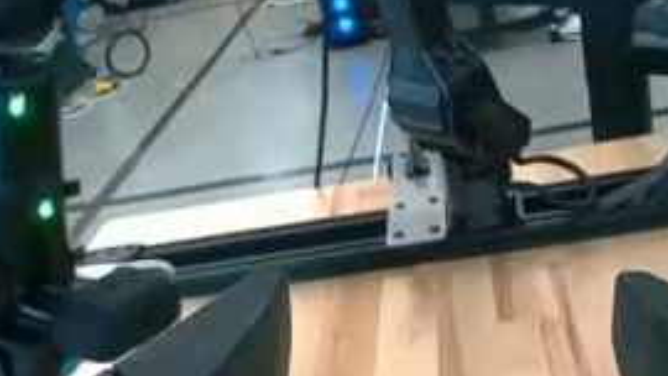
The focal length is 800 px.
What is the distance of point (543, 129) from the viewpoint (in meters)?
2.826

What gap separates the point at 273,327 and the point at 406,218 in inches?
23.63

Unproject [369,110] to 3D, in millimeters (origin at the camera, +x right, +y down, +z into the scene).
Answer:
(157, -333, 3402)

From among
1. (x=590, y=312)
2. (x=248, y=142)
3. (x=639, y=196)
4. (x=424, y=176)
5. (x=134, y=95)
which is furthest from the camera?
(x=134, y=95)

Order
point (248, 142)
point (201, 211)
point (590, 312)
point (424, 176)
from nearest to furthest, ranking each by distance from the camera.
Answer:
point (590, 312) < point (424, 176) < point (201, 211) < point (248, 142)

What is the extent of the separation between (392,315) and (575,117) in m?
2.422

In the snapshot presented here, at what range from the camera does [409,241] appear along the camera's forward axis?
66.1cm

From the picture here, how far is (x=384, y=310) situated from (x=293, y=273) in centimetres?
10.0

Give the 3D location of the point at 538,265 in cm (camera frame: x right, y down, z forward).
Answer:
(16.0, 6.0, 61.8)

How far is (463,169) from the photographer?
65.5cm

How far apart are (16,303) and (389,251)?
1.027ft

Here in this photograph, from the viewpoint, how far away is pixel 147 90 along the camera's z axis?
433.6 cm

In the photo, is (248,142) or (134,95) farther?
(134,95)

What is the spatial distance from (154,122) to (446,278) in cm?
337.1

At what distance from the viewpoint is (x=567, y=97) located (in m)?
3.037

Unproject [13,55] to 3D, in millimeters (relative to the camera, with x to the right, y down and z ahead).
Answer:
(-162, -67, 413)

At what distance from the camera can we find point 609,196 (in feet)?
2.113

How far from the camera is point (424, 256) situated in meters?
0.661

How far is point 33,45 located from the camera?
1.376 ft

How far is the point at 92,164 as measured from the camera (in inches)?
138.91

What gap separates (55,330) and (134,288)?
0.044m

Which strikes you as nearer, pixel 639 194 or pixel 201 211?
pixel 639 194

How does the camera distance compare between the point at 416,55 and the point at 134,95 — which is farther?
the point at 134,95
